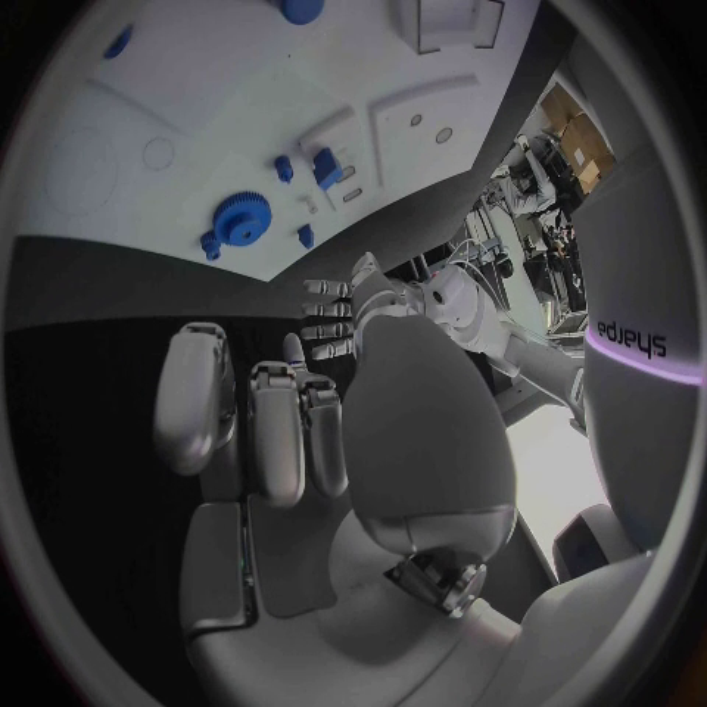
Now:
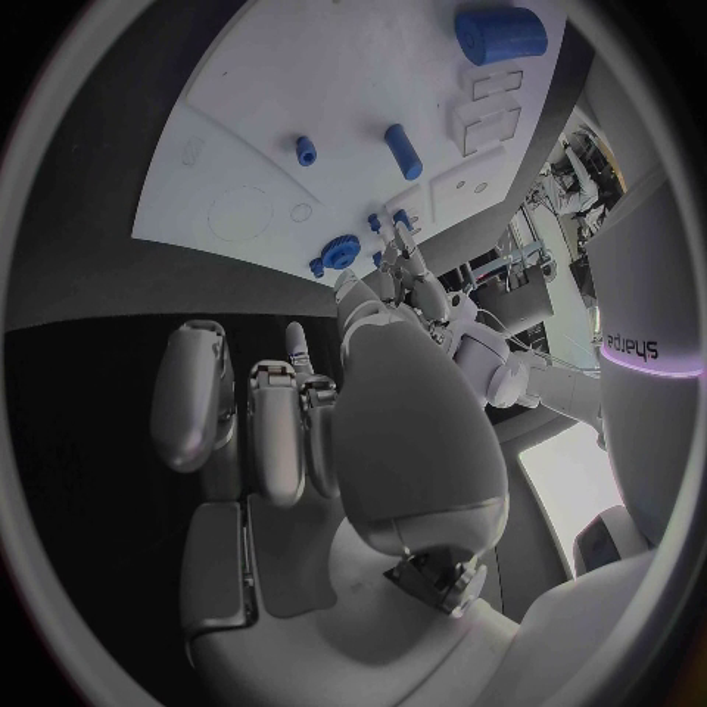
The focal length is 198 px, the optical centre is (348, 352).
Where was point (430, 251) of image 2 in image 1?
[379, 230]
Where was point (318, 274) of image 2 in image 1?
[213, 255]
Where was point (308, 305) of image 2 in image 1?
[226, 302]
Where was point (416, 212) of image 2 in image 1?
[350, 159]
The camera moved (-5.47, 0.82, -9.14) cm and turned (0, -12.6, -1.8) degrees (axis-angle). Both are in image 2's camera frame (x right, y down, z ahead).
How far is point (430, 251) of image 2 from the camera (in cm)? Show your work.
Same point in image 1: (379, 230)
Lens distortion: too large to triangulate
Depth by eye ~ 42.6 cm
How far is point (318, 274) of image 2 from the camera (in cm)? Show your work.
Same point in image 1: (213, 255)
Lens distortion: too large to triangulate
Depth by eye ~ 28.6 cm
